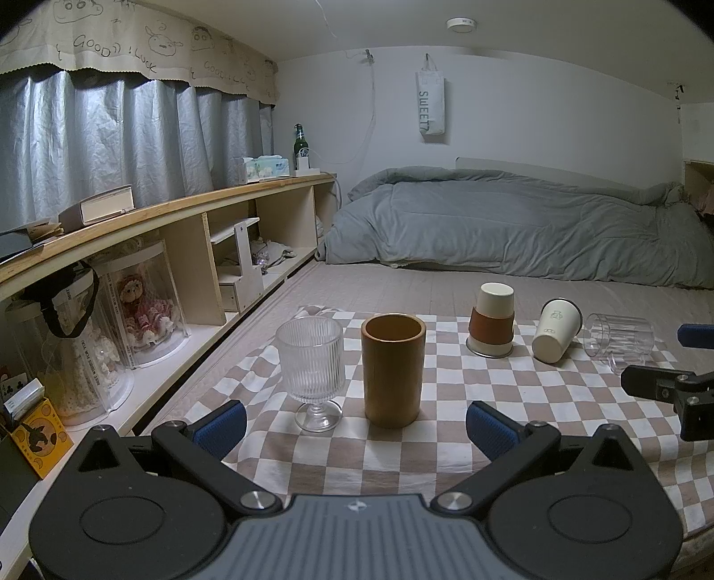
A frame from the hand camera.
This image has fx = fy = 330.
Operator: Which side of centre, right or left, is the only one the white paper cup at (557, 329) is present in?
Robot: Right
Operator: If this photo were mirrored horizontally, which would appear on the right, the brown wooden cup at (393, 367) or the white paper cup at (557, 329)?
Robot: The brown wooden cup
